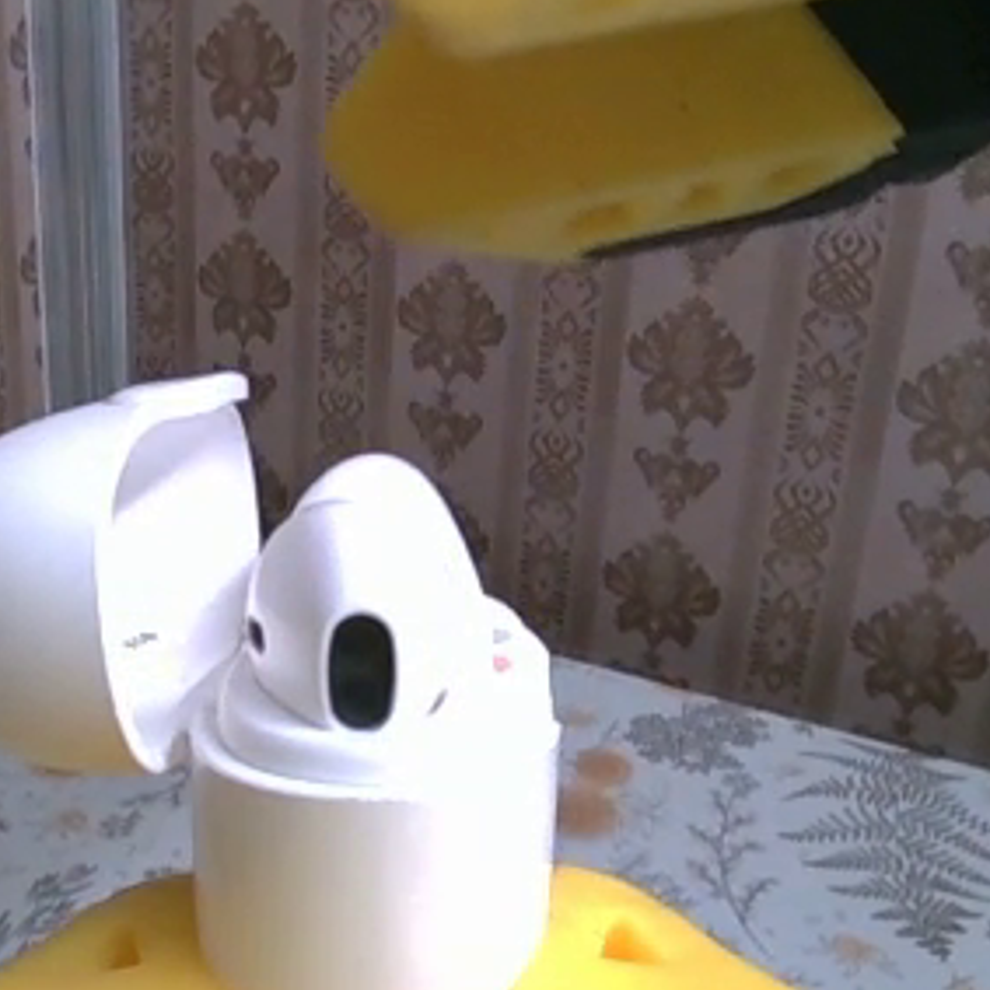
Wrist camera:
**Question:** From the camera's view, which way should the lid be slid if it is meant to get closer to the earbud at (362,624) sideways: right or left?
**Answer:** Right

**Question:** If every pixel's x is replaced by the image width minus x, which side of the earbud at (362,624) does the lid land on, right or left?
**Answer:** Right

